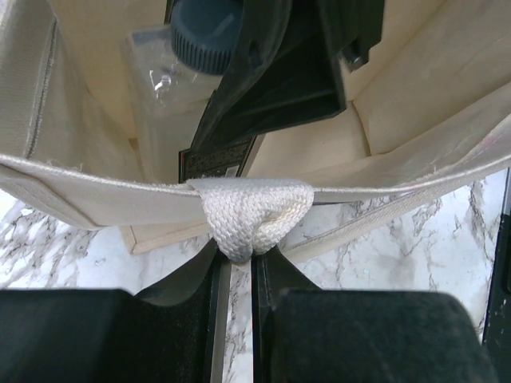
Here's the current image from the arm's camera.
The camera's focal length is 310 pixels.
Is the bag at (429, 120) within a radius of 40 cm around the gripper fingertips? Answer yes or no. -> yes
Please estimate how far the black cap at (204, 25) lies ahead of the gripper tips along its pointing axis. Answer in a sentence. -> The along-axis distance from the fingertips to the black cap at (204, 25) works out to 5.1 cm.
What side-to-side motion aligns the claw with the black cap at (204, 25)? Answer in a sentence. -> Measured left/right from the fingertips, the black cap at (204, 25) sits 1.4 cm to the left.
